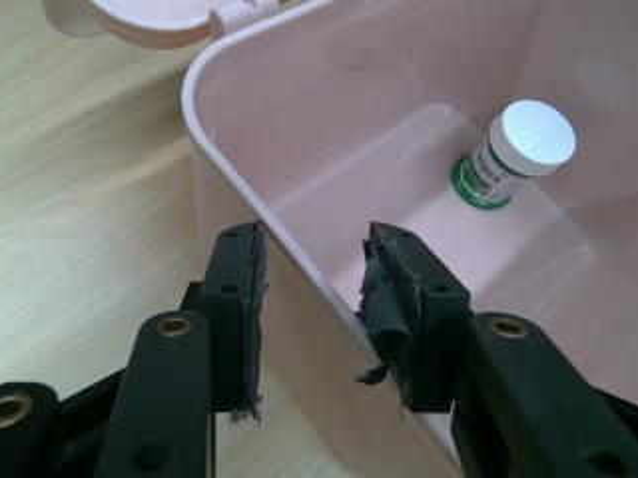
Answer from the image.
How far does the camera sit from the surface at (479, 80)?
roughly 27.6 cm
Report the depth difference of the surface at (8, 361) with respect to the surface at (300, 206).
roughly -6.7 cm
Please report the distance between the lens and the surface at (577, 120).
roughly 25.2 cm
